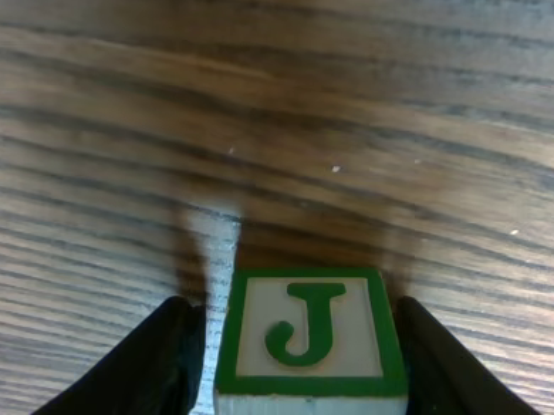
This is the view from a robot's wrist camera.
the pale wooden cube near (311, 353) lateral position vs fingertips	Right by 0.6 cm.
